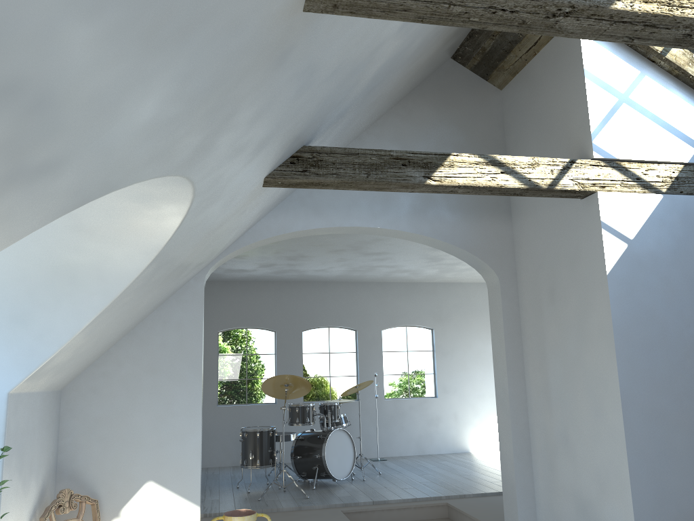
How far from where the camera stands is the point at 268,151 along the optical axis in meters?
3.33

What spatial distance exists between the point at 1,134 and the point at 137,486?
3.74 m

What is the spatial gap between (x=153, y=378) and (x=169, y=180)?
2431mm

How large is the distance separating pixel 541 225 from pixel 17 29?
4.48 metres

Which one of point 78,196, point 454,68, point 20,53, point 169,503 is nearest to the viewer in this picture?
point 20,53

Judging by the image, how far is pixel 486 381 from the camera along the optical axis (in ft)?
34.8

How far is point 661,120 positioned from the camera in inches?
177

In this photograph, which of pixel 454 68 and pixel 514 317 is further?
pixel 454 68

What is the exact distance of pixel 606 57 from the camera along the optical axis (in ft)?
14.8

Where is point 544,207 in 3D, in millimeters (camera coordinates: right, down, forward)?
(1633, -434, 4967)

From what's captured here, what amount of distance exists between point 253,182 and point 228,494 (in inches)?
191

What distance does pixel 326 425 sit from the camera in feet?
27.2

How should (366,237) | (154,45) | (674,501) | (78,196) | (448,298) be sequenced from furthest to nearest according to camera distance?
(448,298), (366,237), (674,501), (78,196), (154,45)

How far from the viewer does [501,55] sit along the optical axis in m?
5.34

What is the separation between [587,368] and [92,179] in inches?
145

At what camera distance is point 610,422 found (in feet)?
13.5

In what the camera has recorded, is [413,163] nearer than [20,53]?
No

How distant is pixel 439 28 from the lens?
4149 millimetres

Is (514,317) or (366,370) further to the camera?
(366,370)

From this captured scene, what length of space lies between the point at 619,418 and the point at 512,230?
6.60 ft

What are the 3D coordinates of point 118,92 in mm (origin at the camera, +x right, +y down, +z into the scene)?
(-604, -443, 1587)

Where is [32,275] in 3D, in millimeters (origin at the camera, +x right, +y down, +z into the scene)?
(-1714, 83, 3279)

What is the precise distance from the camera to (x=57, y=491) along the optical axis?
14.2 feet
